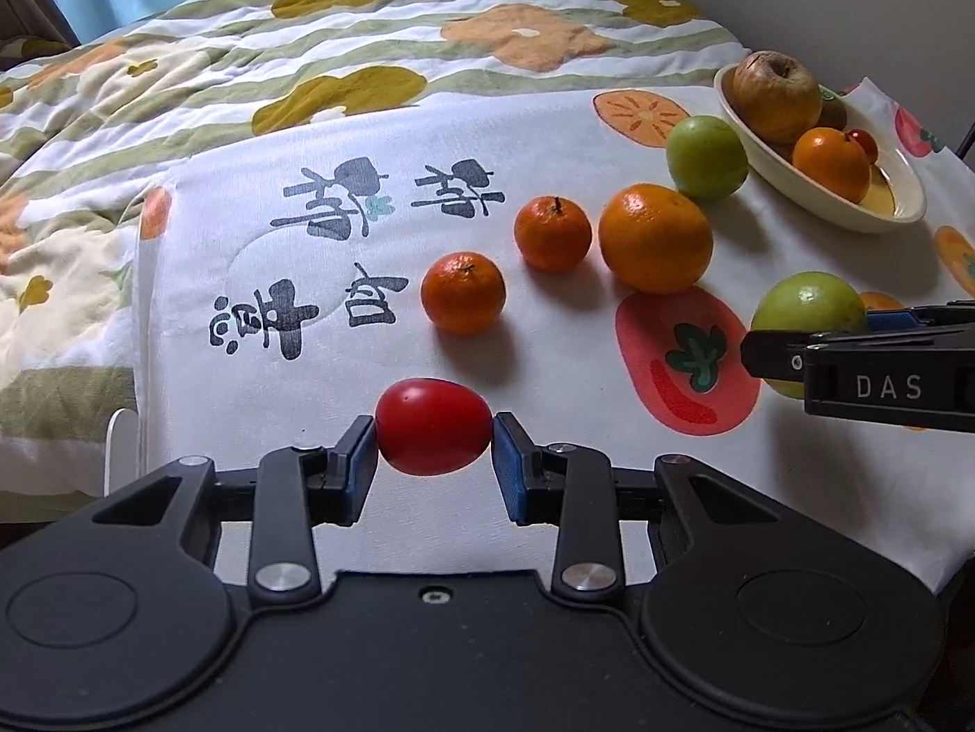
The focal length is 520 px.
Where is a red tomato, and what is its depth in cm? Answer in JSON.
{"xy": [431, 425], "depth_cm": 13.7}
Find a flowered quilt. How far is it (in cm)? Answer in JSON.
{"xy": [26, 177], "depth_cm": 64.8}
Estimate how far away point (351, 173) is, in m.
0.305
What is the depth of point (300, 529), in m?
0.074
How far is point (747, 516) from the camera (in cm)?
7.9
